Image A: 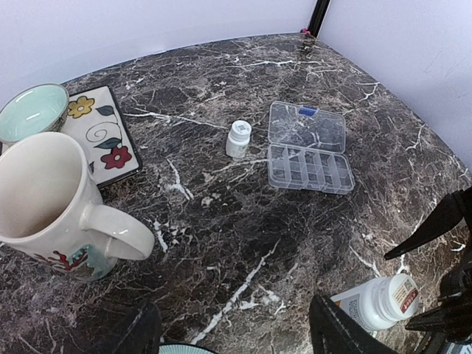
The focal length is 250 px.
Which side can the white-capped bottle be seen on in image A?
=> Right
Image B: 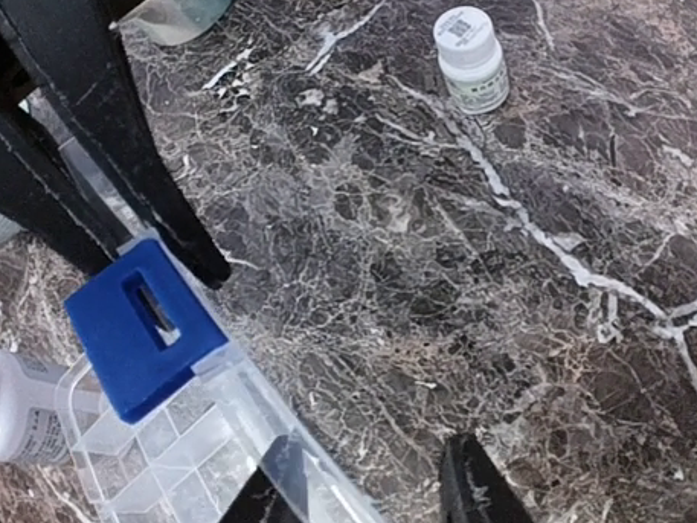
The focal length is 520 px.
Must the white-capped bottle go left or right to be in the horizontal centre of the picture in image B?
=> Left
